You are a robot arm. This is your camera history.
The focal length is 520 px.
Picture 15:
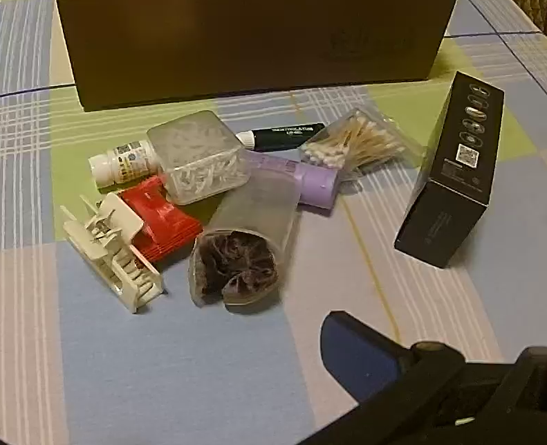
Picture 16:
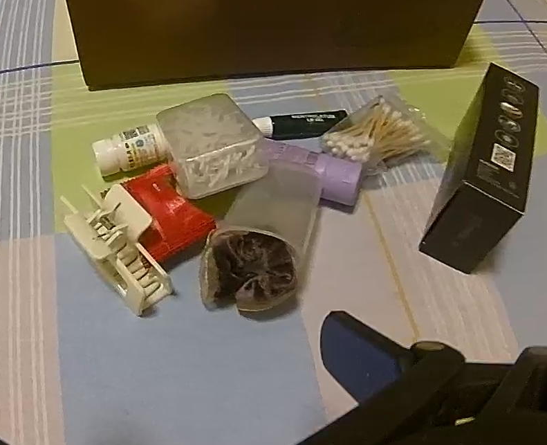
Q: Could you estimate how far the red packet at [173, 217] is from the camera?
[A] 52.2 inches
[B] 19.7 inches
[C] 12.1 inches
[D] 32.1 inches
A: C
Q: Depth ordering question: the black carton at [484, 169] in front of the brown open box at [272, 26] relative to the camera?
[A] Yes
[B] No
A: A
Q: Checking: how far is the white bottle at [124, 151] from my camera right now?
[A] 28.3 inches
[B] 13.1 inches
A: B
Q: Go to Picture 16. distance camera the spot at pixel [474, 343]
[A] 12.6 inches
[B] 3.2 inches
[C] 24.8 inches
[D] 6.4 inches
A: A
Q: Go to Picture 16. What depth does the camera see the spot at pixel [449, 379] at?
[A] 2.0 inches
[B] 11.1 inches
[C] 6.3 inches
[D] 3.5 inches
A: D
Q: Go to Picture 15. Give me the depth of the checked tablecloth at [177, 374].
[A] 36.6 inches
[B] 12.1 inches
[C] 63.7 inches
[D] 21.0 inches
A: B
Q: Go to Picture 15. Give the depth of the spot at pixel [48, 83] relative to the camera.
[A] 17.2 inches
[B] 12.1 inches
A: A
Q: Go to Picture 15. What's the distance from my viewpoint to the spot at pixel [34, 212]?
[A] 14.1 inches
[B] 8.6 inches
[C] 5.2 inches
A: A
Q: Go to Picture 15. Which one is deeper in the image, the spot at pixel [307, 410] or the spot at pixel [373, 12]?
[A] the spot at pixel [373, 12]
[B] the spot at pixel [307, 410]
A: A
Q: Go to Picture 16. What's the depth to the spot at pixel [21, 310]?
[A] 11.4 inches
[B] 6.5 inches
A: A
